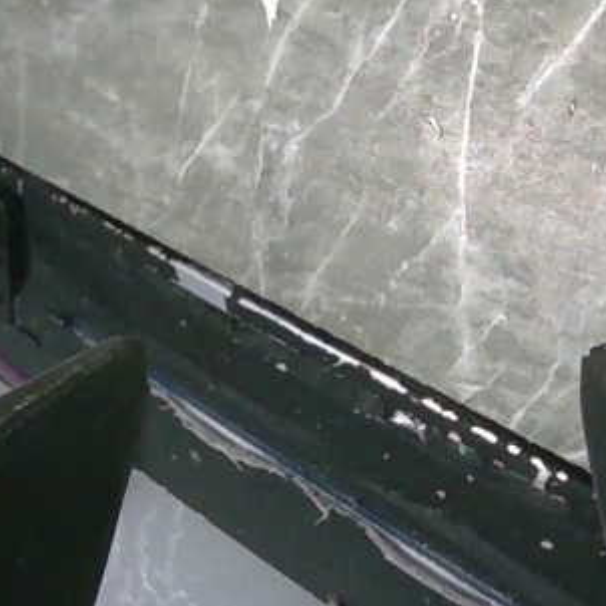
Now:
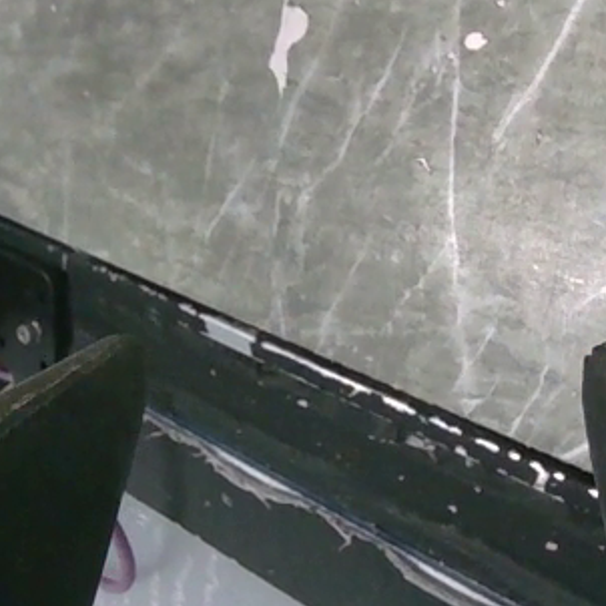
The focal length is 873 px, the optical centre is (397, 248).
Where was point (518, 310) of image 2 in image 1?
[531, 297]
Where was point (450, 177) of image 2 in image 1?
[463, 142]
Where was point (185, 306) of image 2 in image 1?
[154, 249]
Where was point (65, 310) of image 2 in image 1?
[21, 240]
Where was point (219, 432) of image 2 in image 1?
[189, 386]
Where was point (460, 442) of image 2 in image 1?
[454, 428]
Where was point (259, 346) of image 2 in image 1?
[235, 301]
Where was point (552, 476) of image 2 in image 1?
[554, 475]
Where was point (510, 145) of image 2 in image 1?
[537, 114]
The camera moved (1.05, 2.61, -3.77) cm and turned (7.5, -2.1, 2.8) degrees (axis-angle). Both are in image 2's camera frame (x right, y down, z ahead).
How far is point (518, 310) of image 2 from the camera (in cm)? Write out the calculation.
Match in image 1: (531, 297)
Lens distortion: small
Corrected for the turn = (531, 297) rotated by (-7.5, 2.1, -2.8) degrees = (571, 406)
Disparity in y = 406 - 310 = 96 px
Pixels from centre = 406 - 248 = 158 px
Depth = (focal length * move down - pixels from centre * move ahead) / disparity = (873 * 2.61 - 158 * (-3.77)) / 96 = (2278.53 - (-595.66)) / 96 = 2874.19 / 96 = 29.9 cm
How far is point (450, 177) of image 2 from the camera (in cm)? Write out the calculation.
Match in image 1: (463, 142)
Lens distortion: small
Corrected for the turn = (463, 142) rotated by (-7.5, 2.1, -2.8) degrees = (492, 253)
Disparity in y = 253 - 177 = 76 px
Pixels from centre = 253 - 248 = 5 px
Depth = (focal length * move down - pixels from centre * move ahead) / disparity = (873 * 2.61 - 5 * (-3.77)) / 76 = (2278.53 - (-18.85)) / 76 = 2297.38 / 76 = 30.2 cm
